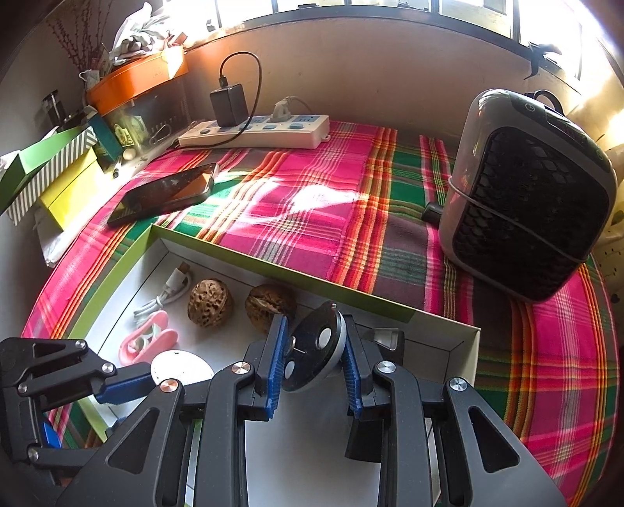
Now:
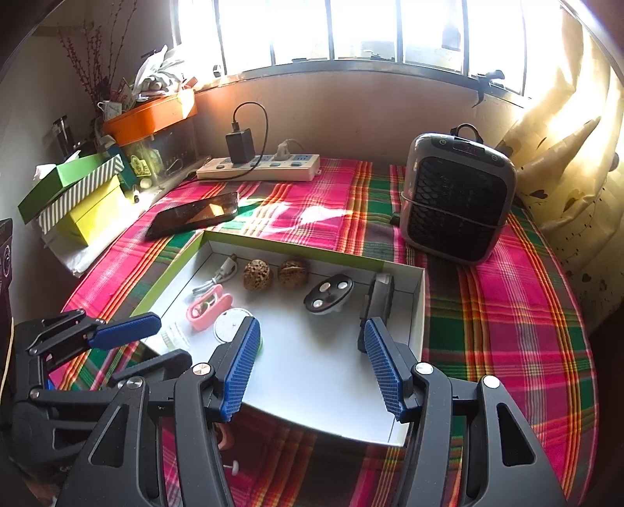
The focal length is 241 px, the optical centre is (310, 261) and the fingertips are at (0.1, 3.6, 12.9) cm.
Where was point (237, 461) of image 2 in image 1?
out of view
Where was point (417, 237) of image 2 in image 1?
[466, 254]
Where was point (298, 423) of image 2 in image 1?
out of view
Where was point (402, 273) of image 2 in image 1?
[441, 327]
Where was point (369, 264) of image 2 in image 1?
[386, 308]
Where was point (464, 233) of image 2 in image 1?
[536, 261]
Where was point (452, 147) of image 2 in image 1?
[545, 119]
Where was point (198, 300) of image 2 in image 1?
[137, 330]
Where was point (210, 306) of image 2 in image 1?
[147, 344]
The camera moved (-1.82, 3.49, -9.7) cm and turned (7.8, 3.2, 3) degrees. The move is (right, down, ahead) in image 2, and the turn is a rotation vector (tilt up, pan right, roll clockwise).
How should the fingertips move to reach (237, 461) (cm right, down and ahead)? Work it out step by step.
In image 1: out of view, so can't triangulate
Estimated depth ≈ 12.2 cm
Right of the camera ≈ -5.2 cm
Down from the camera ≈ 14.4 cm
From the fingertips = (right, down, depth) - fingertips = (-5.2, 14.4, 12.2) - (0.1, 3.6, 12.9) = (-5.3, 10.8, -0.7) cm
Between the fingers? no
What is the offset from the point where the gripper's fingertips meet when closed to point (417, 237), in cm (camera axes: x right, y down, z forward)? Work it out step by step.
In image 1: (466, 254)
Lens distortion: significant, but it mostly cancels in the depth
Corrected for the turn = (466, 254) rotated by (-7.8, -3.2, -3) degrees = (448, 279)
Parallax in y = 279 - 237 = 42 px
Pixels from centre = 279 - 261 = 18 px
Depth = (focal length × move down - pixels from centre × move ahead) / parallax = (241 × 3.49 - 18 × (-9.7)) / 42 = (841.09 - (-174.6)) / 42 = 1015.69 / 42 = 24.2 cm
Right of the camera ≈ 11.7 cm
Down from the camera ≈ -2.6 cm
From the fingertips = (right, down, depth) - fingertips = (11.7, -2.6, 24.2) - (0.1, 3.6, 12.9) = (11.6, -6.2, 11.3) cm
Between the fingers? no
